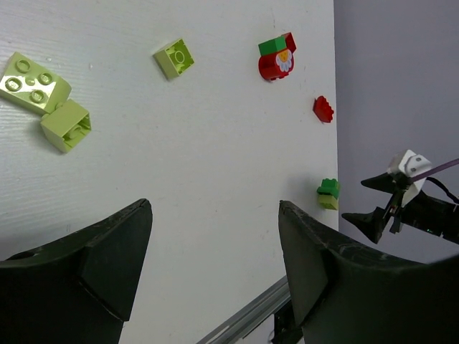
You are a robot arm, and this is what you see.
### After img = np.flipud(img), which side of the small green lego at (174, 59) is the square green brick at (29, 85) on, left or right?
left

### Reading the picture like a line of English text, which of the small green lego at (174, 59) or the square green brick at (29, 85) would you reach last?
the small green lego

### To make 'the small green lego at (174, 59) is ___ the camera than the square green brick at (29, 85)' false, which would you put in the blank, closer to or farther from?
closer to

